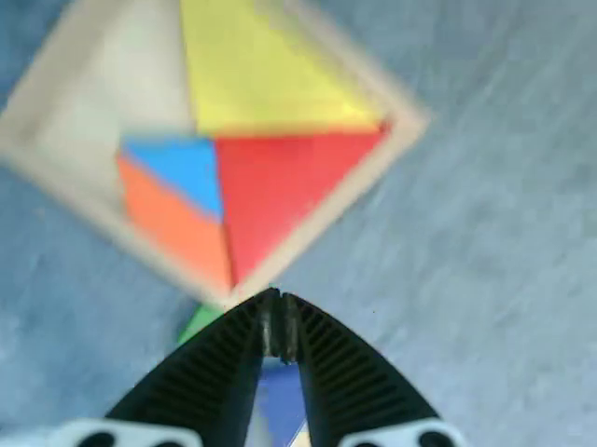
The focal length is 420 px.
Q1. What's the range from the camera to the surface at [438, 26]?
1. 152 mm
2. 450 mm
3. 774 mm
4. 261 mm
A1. 1

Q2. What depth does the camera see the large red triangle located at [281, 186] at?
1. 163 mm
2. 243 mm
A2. 1

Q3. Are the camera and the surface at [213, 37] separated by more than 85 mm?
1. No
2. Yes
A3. 2

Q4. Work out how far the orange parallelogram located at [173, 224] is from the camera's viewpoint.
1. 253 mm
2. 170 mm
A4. 2

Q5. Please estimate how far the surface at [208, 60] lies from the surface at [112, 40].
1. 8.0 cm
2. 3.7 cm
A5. 2

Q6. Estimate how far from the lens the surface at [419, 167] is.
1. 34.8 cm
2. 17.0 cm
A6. 2

